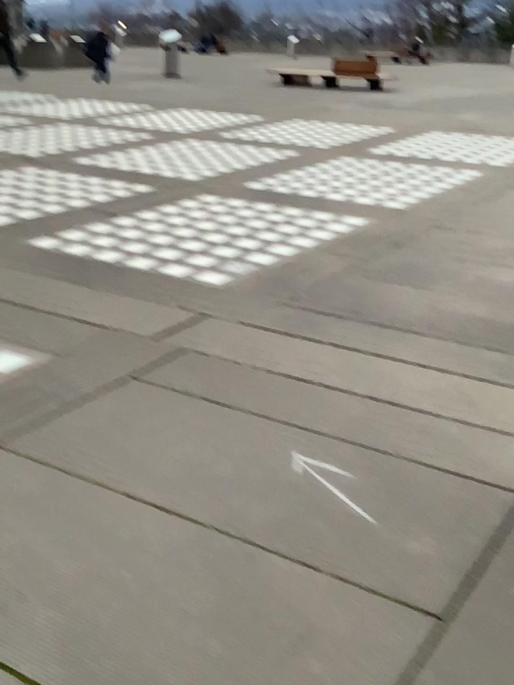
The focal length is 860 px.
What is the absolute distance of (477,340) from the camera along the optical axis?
4065 mm

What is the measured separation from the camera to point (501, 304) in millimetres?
4480

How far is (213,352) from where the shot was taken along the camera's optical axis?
384 cm

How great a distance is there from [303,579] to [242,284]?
8.11 feet

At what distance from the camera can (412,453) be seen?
121 inches

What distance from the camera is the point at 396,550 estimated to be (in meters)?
2.48

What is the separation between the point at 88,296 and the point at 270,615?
2.49 meters

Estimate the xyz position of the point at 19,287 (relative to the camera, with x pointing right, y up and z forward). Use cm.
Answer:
(-121, 28, 438)

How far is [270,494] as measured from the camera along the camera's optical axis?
9.08 ft

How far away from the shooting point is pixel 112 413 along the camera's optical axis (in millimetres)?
3293

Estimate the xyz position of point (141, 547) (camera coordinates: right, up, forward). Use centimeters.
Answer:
(-33, -58, 247)

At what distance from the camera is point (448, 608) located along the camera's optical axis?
88.0 inches

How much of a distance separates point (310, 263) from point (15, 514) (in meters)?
2.74

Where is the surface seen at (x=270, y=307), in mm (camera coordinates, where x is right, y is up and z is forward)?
(68, 172, 4343)

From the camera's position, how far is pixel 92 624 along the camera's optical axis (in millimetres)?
2162
